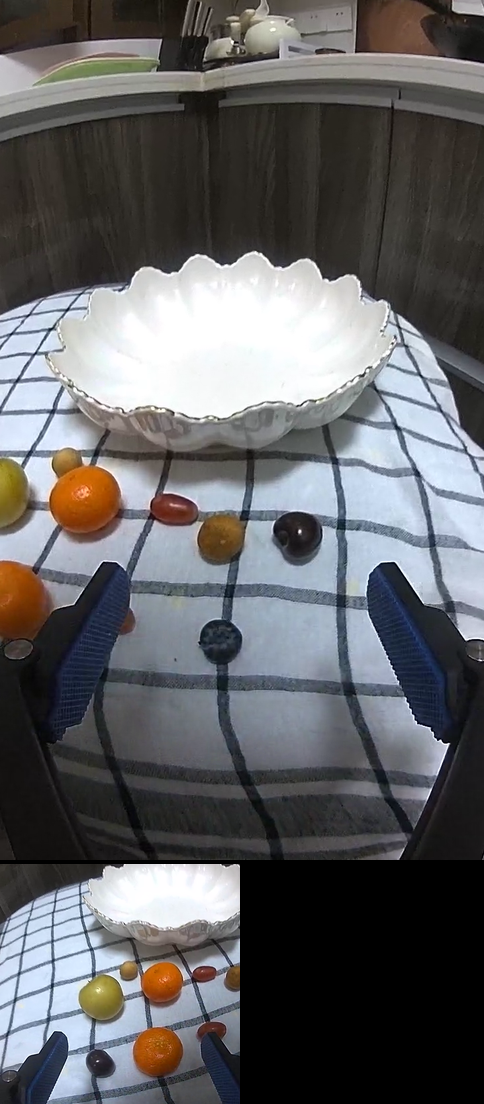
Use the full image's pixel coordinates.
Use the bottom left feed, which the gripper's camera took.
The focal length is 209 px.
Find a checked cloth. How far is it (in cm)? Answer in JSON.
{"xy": [28, 1005], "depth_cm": 25.7}
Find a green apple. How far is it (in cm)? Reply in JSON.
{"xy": [100, 997], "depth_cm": 20.6}
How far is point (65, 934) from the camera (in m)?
0.353
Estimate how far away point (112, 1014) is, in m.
0.218
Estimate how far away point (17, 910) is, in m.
0.511
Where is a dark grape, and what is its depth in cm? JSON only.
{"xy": [99, 1063], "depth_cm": 17.8}
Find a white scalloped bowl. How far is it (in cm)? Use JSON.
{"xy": [172, 906], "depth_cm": 35.3}
